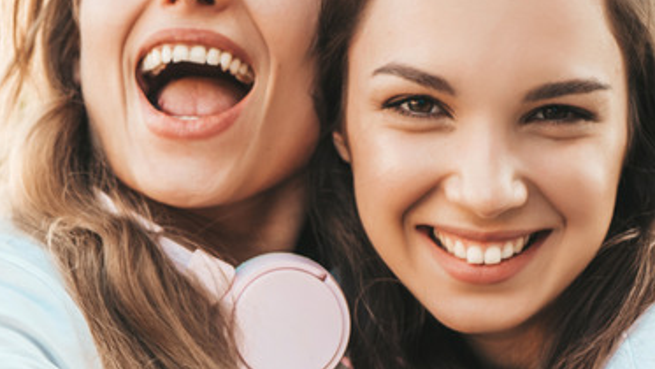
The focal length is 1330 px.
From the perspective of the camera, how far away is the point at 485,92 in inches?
82.1

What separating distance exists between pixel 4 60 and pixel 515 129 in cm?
117

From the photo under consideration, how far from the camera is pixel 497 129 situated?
2094 mm

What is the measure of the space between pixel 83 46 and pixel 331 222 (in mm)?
575

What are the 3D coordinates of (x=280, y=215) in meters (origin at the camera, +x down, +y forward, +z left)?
(0.06, 2.59, 0.09)

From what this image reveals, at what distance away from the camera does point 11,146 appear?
8.28 ft

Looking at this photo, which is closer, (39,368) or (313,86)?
(39,368)

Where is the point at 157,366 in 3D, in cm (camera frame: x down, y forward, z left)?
(28, 201, 26)

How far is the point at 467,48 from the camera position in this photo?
2.09 meters

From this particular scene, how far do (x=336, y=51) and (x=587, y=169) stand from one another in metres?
0.52

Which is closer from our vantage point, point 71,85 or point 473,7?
point 473,7

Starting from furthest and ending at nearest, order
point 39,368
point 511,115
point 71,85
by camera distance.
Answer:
point 71,85 > point 511,115 > point 39,368

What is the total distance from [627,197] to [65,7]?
45.1 inches

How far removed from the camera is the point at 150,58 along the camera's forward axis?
237cm

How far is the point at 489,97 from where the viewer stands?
208 centimetres

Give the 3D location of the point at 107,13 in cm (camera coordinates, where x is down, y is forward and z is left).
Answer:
(-31, 239, 40)

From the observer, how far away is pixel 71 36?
2.63 m

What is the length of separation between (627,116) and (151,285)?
864 mm

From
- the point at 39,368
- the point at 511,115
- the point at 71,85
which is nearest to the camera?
the point at 39,368

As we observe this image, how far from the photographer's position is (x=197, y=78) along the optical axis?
2.44 m

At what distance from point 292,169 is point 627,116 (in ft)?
2.09

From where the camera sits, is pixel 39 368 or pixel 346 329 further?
pixel 346 329

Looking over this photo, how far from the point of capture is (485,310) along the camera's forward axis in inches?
86.4
